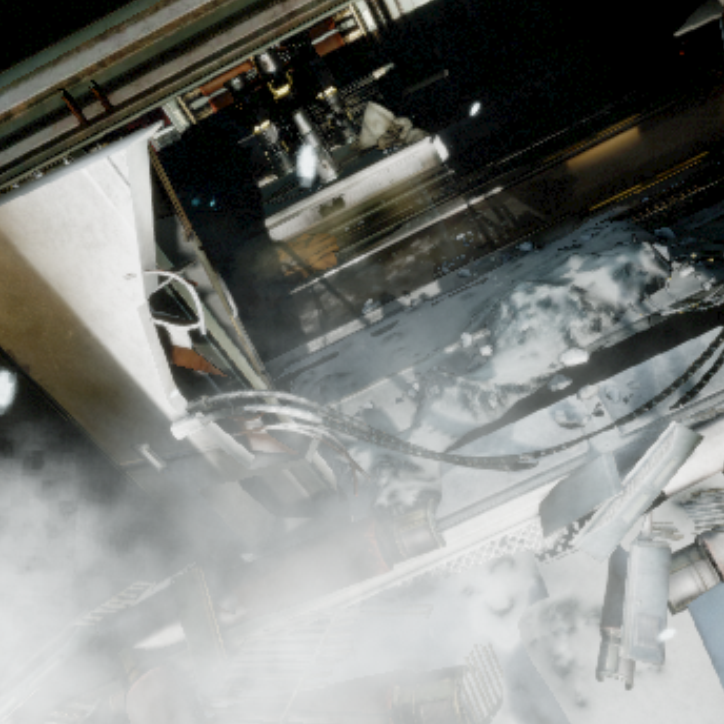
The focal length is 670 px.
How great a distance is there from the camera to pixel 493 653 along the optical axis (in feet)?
11.7

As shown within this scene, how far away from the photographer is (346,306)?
800cm

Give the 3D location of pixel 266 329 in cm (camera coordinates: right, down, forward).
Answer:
(-114, -43, 858)

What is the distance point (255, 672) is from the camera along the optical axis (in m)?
4.31

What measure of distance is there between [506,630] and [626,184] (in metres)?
5.18

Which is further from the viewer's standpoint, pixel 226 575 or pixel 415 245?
pixel 415 245

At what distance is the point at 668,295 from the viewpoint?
4638mm

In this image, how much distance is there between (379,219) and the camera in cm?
951

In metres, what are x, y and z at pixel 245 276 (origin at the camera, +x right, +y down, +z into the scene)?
(-1.69, -1.30, 10.32)

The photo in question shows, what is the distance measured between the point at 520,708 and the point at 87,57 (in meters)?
4.04

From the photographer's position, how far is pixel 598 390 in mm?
4275

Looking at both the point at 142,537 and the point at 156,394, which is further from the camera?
the point at 142,537

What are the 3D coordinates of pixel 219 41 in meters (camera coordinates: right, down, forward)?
(-0.71, -1.65, 3.47)

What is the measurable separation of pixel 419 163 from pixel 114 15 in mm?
6701

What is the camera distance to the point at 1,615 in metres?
5.11

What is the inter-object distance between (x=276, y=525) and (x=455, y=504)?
4.25 ft

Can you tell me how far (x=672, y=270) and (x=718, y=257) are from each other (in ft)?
1.11

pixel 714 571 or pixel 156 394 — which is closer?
pixel 714 571

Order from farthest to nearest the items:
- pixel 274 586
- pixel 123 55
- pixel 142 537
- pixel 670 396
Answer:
pixel 142 537
pixel 274 586
pixel 670 396
pixel 123 55

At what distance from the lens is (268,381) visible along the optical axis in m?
4.71

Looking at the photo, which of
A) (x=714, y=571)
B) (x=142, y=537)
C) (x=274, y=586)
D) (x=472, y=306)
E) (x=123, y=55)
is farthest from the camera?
(x=472, y=306)

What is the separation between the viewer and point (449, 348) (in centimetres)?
551

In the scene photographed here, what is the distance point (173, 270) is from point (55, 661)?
289 centimetres
